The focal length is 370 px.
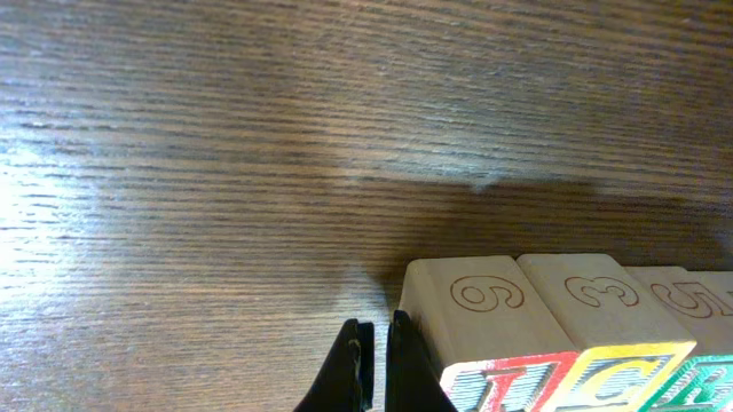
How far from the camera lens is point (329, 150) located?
76mm

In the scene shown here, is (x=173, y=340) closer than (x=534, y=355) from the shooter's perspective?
No

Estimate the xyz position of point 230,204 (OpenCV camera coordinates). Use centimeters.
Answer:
(-2.9, -0.1, 7.9)

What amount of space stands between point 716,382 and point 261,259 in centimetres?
12.1

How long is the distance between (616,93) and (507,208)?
0.111 feet

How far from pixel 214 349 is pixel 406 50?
0.302ft

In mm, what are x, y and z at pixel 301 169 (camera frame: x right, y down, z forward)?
(-14, -8, 77)

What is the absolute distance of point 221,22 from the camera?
6.1cm

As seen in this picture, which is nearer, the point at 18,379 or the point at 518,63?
the point at 518,63

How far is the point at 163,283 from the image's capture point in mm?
88

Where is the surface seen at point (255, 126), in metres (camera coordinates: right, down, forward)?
(-0.021, -0.016, 0.071)

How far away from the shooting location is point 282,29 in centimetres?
6.3

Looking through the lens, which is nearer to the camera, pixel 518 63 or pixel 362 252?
pixel 518 63

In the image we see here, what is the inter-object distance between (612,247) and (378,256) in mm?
68

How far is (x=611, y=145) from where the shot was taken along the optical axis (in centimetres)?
8.6

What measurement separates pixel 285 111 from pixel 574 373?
0.084 m

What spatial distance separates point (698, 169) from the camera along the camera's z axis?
0.095 meters

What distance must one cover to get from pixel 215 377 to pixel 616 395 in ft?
0.359

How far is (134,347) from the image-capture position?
98 mm

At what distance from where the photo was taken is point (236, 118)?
0.070 meters

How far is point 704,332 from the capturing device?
9.3 cm
